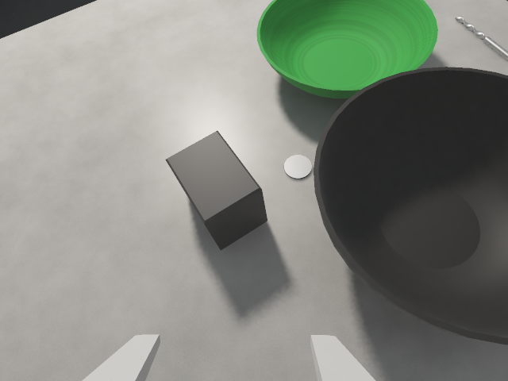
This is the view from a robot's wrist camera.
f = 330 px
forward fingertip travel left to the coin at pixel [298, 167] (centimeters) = 17
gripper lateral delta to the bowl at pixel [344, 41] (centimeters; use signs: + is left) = -9
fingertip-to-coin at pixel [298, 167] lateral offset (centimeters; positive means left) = -4
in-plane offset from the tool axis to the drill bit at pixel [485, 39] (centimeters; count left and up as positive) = -23, 15
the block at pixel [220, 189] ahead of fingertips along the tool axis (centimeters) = 10
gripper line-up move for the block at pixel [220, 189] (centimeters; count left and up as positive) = 2, 3
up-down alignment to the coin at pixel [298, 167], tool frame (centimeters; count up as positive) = 4
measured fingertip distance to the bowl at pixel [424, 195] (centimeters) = 20
